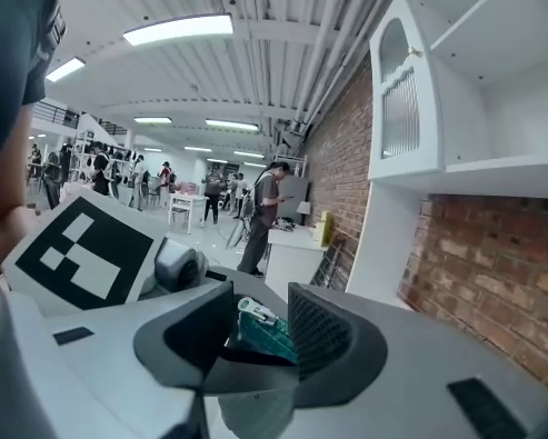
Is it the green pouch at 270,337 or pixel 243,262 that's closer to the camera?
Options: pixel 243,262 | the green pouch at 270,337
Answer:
the green pouch at 270,337
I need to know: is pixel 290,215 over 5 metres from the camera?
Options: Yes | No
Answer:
No
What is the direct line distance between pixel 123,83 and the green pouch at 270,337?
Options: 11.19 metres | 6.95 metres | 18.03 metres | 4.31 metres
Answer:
4.31 metres
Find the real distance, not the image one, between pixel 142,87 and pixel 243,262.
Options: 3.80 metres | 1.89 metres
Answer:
3.80 metres
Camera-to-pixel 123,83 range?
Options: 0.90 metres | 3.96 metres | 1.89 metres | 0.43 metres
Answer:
1.89 metres
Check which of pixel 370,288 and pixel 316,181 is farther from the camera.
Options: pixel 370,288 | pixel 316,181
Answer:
pixel 316,181
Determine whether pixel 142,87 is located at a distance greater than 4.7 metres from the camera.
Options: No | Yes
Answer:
No
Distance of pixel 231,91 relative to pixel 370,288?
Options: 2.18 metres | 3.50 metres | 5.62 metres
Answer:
3.50 metres
